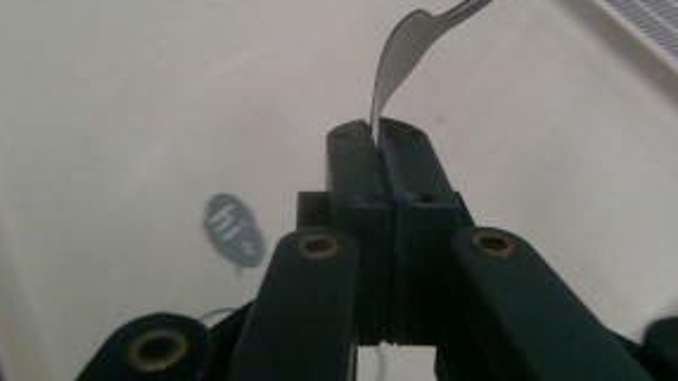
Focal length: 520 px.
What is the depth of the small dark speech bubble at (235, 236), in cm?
20.8
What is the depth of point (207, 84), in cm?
22.5
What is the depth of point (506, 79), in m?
0.219
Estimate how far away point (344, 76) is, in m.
0.223
